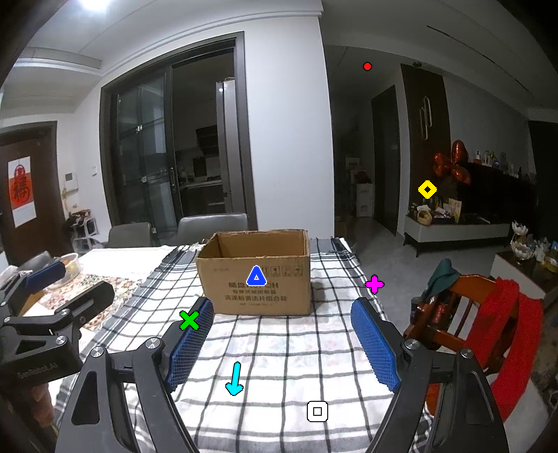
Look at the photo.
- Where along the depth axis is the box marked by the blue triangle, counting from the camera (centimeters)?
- 41.4 cm
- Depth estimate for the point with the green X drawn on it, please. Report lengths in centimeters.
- 9.3 cm
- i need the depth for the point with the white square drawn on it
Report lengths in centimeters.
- 23.8 cm
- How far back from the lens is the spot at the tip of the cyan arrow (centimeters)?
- 27.6 cm
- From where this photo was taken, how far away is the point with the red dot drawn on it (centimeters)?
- 210.2 cm
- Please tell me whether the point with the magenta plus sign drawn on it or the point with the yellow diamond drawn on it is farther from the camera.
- the point with the yellow diamond drawn on it
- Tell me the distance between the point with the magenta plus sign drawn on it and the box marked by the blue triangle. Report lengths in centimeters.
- 160.3 cm
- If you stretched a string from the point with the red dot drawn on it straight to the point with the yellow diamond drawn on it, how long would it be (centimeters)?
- 190.7 cm
